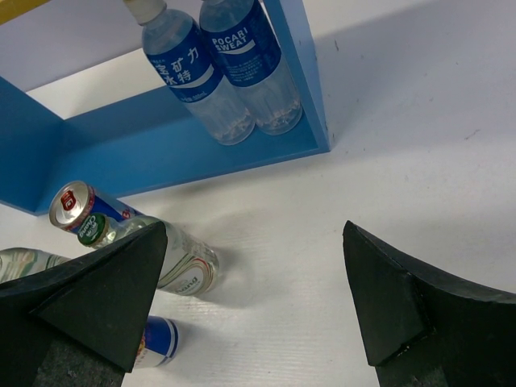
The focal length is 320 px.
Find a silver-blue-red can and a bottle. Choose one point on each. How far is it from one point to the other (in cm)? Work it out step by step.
Silver-blue-red can: pixel (77, 199), depth ≈ 31.8 cm
Bottle: pixel (174, 48), depth ≈ 29.9 cm
Difference across the image ≈ 17.7 cm
Depth difference = 31.8 - 29.9 = 1.9 cm
Total distance = √(difference across the image² + depth difference²) = √(17.7² + 1.9²) = 17.8 cm
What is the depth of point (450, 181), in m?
0.327
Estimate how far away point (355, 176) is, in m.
0.366
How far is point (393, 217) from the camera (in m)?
0.332
